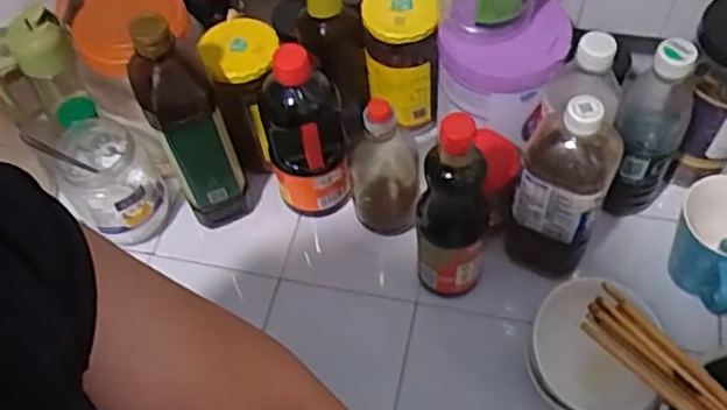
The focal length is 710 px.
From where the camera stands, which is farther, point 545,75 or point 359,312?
point 359,312

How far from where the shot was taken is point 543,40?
682mm

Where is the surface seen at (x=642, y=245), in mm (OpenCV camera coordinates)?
(306, 44, 779)

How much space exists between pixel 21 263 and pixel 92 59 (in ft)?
1.747

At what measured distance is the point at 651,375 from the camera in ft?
1.921

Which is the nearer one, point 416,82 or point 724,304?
point 724,304

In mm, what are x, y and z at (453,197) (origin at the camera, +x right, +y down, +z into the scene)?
(78, -7, 610)

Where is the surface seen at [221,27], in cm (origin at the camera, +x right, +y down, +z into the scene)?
(-14.5, -18.3, 72.9)

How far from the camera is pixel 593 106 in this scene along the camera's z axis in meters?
0.583

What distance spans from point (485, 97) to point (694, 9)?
22.5cm

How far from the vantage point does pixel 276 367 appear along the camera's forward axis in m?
0.375

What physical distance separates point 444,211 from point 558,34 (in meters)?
0.215

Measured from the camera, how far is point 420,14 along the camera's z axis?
72.2cm

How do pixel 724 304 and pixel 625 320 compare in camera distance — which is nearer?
pixel 625 320

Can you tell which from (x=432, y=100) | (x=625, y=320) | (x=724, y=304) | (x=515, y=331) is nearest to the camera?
(x=625, y=320)

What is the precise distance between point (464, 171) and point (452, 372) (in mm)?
249

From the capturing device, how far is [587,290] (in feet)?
2.054

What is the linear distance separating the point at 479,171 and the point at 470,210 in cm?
3.6

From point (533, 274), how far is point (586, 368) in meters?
0.132

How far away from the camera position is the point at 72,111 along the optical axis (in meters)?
0.788

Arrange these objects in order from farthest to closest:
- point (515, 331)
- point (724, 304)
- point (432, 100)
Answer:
point (432, 100) → point (515, 331) → point (724, 304)

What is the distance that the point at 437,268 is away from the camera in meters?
0.693

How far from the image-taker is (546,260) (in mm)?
734
